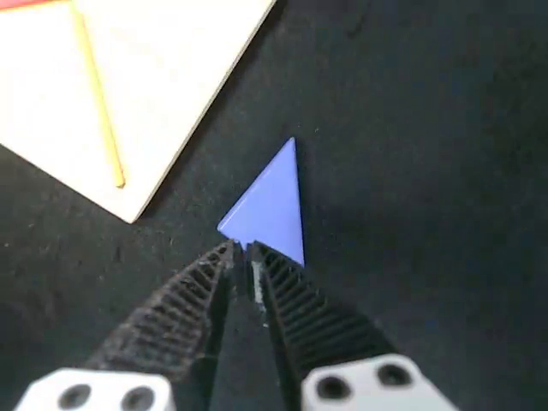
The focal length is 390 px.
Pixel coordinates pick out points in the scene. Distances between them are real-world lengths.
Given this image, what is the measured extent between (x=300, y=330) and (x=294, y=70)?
0.364 ft

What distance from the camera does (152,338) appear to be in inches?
3.51

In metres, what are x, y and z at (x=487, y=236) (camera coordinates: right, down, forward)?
(0.102, 0.017, 0.182)

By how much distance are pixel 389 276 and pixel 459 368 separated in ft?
0.205

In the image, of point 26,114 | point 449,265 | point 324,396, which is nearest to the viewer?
point 324,396

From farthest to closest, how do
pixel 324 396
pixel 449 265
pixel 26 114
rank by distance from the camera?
pixel 449 265, pixel 26 114, pixel 324 396

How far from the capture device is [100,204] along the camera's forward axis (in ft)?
0.547

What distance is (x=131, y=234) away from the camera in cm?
17.2

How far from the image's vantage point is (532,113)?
172mm

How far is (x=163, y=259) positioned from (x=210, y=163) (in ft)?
0.158

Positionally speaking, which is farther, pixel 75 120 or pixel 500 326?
pixel 500 326

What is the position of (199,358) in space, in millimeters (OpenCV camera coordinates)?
(-15, 35, 85)

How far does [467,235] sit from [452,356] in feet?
0.202

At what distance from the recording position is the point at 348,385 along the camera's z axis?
0.249 ft

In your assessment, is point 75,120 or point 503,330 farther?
point 503,330

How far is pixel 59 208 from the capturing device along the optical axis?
0.551ft

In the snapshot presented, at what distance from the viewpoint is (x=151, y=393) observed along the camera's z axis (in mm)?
74

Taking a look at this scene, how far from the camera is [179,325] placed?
0.093 metres

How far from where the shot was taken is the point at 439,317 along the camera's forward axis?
0.617ft

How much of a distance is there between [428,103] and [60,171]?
0.159 metres

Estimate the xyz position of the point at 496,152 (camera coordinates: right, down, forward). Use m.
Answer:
(0.101, -0.021, 0.175)

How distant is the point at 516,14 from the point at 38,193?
0.711ft
